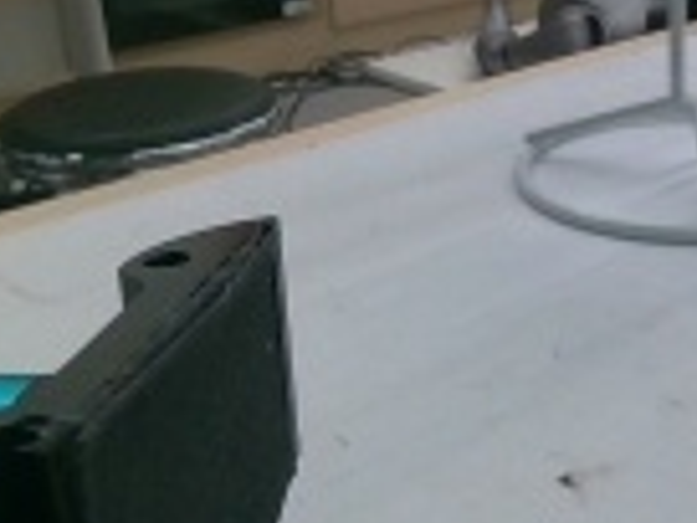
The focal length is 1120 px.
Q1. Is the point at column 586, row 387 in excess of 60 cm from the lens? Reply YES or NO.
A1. NO.

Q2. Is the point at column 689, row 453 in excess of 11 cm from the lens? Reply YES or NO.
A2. YES.

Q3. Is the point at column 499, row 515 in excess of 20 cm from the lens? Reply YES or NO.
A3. YES.

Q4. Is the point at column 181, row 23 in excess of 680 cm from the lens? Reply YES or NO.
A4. NO.

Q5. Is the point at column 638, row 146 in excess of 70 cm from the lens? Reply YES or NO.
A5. NO.

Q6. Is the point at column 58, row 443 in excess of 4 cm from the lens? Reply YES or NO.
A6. YES.

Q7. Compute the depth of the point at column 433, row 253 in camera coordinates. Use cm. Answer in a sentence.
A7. The camera is 37.1 cm from the point at column 433, row 253.

